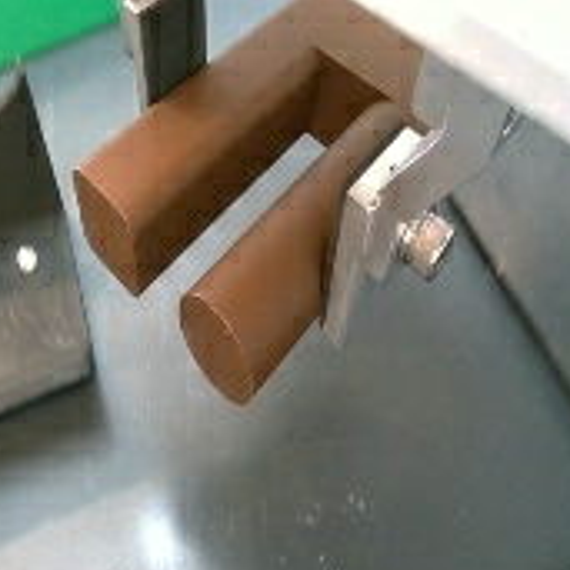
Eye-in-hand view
how much further is the surface at (x=158, y=361) than the surface at (x=185, y=148) from the cam
Answer in inches. Digits only.
4.2
Along the viewing direction, how far away is the surface at (x=141, y=268)? Answer in inches. Digits only.
5.4
What depth would a depth sensor at the camera report for the surface at (x=505, y=218)? Answer in inches. Digits only.
11.0
What's the range from the camera to the surface at (x=238, y=345)? Answer in inches. Digits only.
4.6
Straight-line distance, the surface at (x=365, y=145) to the surface at (x=185, y=148)? Answer in inches. Digits only.
2.0
Depth reading at the surface at (x=365, y=145)? Answer in inches. Digits only.
5.9
How far away does the surface at (x=198, y=498) sit from the point where this was shot? Answer in inches. Digits only.
8.6
